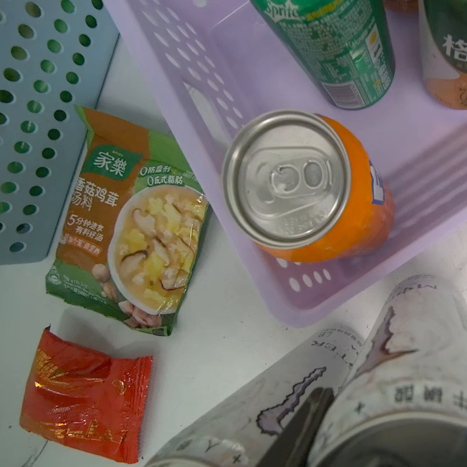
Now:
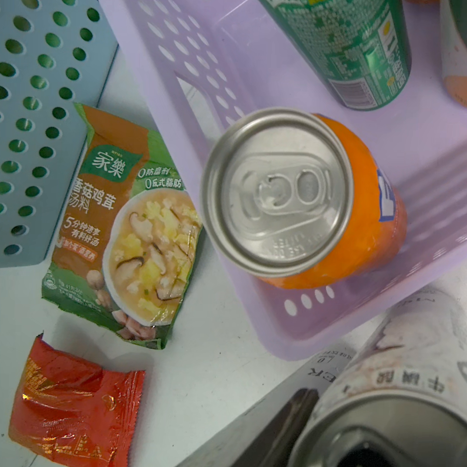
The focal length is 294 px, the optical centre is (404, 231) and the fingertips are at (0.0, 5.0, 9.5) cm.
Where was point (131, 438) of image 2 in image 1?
[141, 420]
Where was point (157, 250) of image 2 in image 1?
[160, 243]
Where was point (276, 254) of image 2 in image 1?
[286, 230]
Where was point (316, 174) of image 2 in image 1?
[319, 164]
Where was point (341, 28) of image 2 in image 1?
[333, 39]
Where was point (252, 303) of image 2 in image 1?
[261, 278]
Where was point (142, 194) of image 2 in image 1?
[145, 191]
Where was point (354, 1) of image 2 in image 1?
[345, 17]
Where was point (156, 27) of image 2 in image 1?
[161, 36]
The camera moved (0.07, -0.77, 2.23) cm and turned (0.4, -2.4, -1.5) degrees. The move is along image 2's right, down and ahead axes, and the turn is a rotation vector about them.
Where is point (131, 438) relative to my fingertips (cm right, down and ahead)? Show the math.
Same point in image 1: (141, 420)
Lens distortion: small
With the camera's turn undone = (141, 420) rotated by (-0.4, 2.4, 1.5) degrees = (157, 409)
Shift in y = 409 - 438 = -29 px
Pixels from centre = 409 - 231 = 178 px
Depth = (focal length × move down - pixels from centre × move ahead) / shift = (294 × (-0.77) - 178 × 2.23) / (-29) = (-226.38 - 396.94) / (-29) = -623.32 / (-29) = 21.5 cm
Right of the camera ≈ -20.2 cm
Down from the camera ≈ 14.2 cm
From the fingertips = (right, down, depth) - fingertips = (-20.2, 14.2, 21.5) - (0.0, 5.0, 9.5) = (-20.2, 9.2, 12.0) cm
Would the fingertips close on that exact spot? no
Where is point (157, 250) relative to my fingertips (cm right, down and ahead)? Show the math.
Same point in image 1: (160, 243)
Lens distortion: small
With the camera's turn undone = (160, 243) rotated by (-0.4, 2.4, 1.5) degrees = (180, 239)
Shift in x = 180 - 157 = 23 px
Pixels from centre = 180 - 404 = -224 px
Depth = (focal length × move right - pixels from centre × move ahead) / shift = (294 × 0.07 - (-224) × 2.23) / 23 = (20.58 - (-499.52)) / 23 = 520.1 / 23 = 22.6 cm
Right of the camera ≈ -19.2 cm
Down from the camera ≈ 1.3 cm
From the fingertips = (right, down, depth) - fingertips = (-19.2, 1.3, 22.6) - (0.0, 5.0, 9.5) = (-19.2, -3.7, 13.1) cm
Would the fingertips close on that exact spot? no
